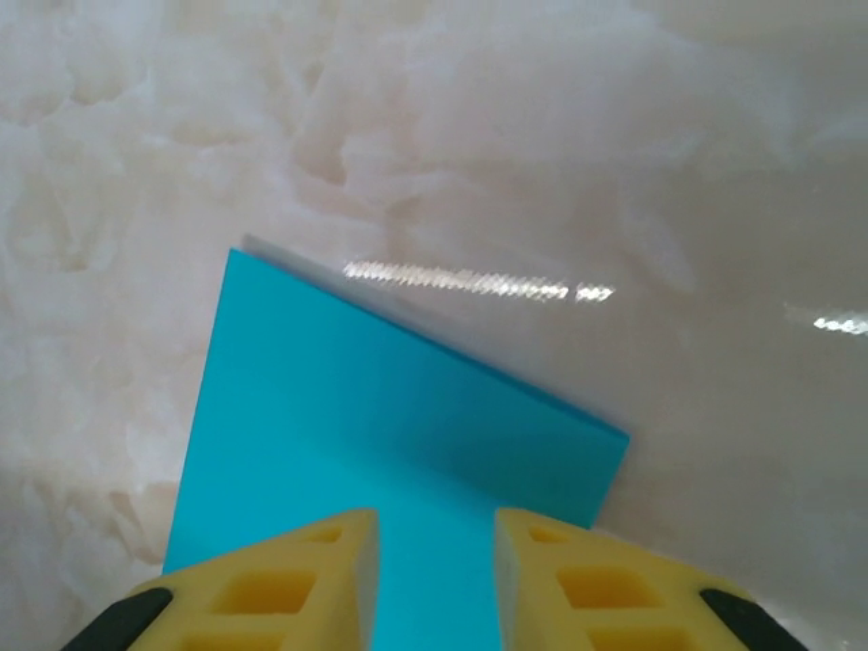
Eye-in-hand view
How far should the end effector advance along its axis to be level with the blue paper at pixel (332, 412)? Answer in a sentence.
The forward distance from the fingertips along the approach axis to the blue paper is 29 millimeters.
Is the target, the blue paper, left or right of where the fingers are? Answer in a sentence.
Relative to the gripper, the blue paper is on the left.
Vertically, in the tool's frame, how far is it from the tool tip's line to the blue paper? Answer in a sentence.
Looking through the wrist camera, the vertical separation between the gripper's forward line and the blue paper is 5 millimeters up.
